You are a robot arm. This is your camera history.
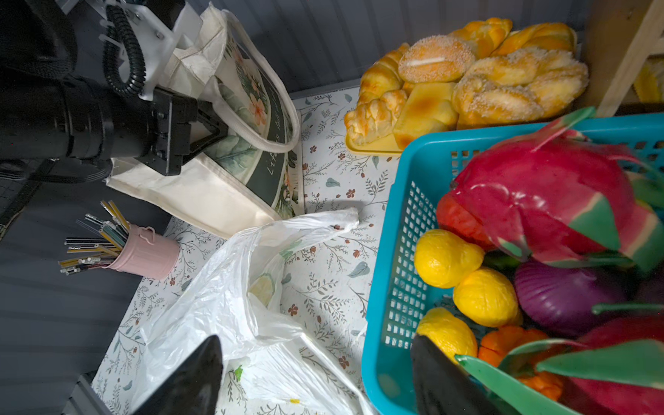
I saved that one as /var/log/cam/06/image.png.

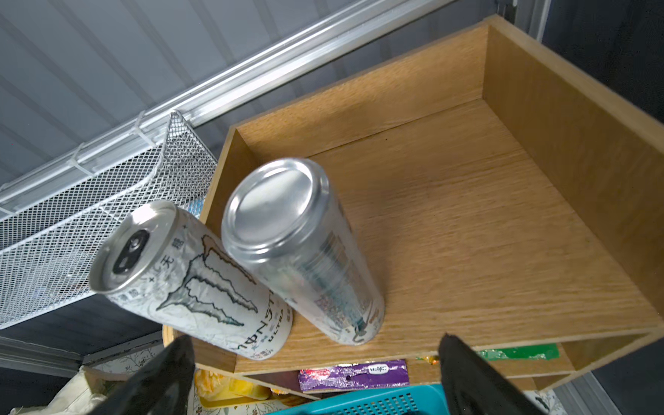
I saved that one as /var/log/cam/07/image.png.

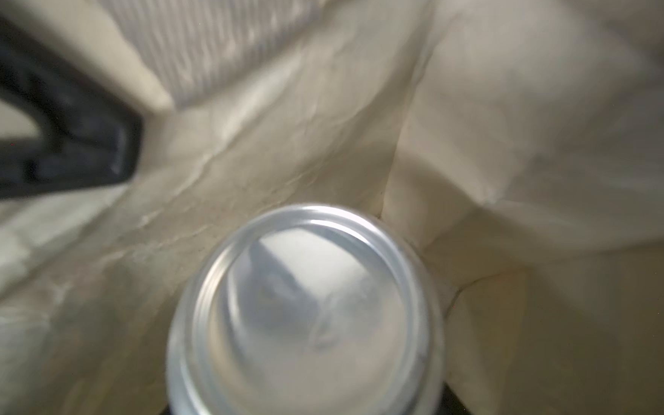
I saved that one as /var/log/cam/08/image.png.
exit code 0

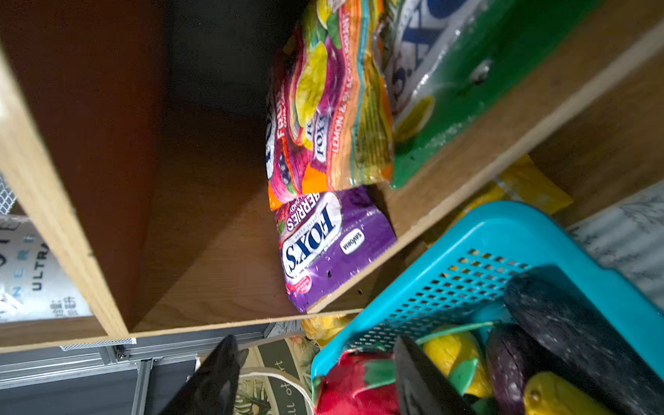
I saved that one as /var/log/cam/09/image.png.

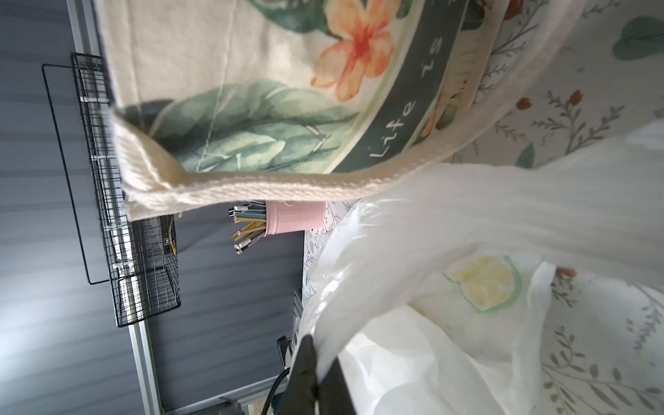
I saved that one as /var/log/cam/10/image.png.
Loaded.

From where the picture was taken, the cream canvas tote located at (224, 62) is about 3 in away.
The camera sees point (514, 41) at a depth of 7 in.
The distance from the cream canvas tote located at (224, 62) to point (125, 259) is 23 in.
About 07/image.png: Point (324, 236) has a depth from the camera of 4 in.
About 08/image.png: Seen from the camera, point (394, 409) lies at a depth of 2 in.
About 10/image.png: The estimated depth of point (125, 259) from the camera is 19 in.
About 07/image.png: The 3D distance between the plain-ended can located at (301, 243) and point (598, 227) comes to 8 in.
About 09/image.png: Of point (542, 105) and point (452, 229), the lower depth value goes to point (542, 105).
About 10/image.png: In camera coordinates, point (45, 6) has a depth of 14 in.
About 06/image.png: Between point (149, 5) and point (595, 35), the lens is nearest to point (149, 5).
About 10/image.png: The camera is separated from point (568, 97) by 6 in.
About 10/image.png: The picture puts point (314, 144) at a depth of 5 in.
